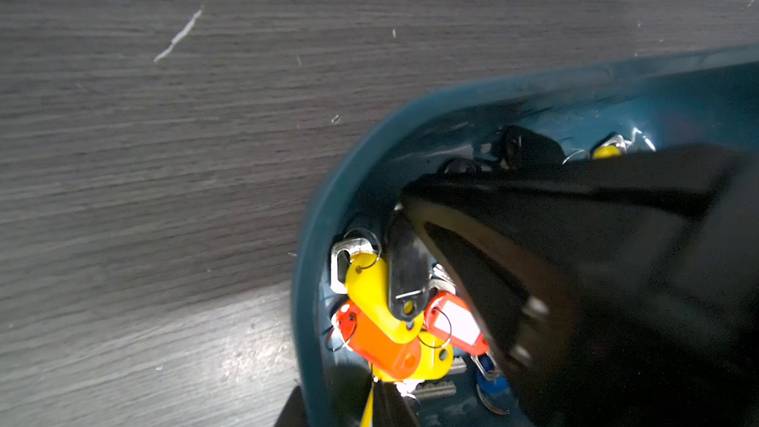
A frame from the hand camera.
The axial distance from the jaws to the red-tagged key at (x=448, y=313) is 36 mm.
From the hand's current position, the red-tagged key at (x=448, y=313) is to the right.
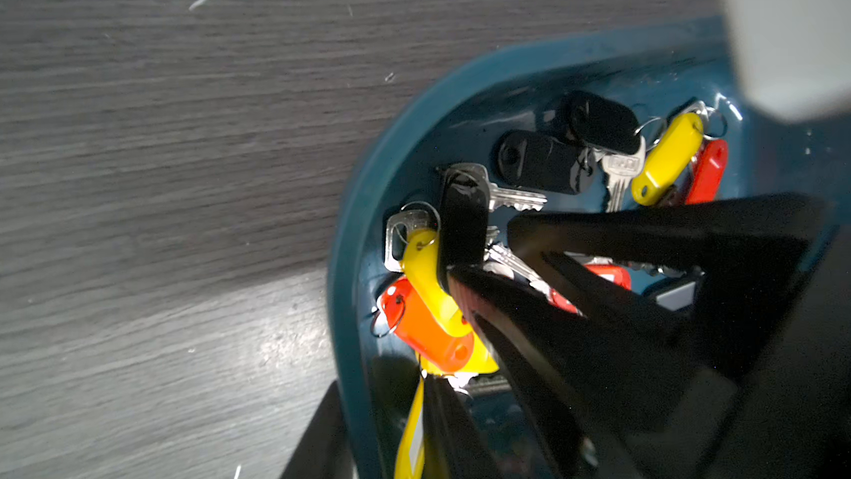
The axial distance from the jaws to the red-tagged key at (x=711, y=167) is 89 mm.
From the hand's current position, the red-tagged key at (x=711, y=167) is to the right.
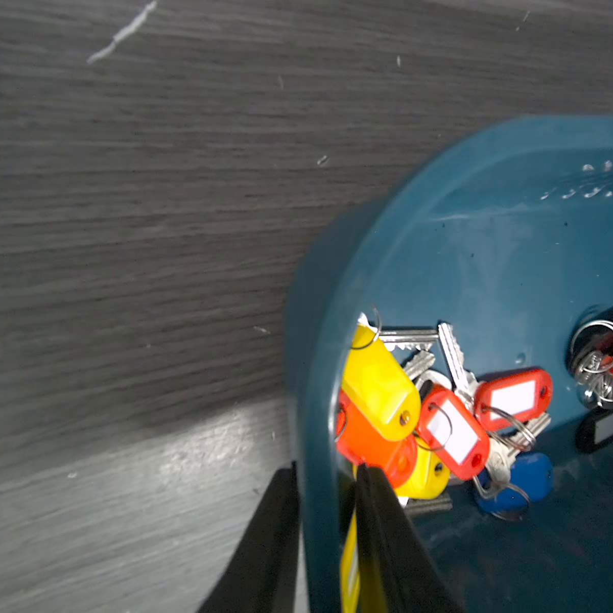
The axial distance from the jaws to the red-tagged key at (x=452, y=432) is 31 mm.
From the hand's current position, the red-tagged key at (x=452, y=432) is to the right.
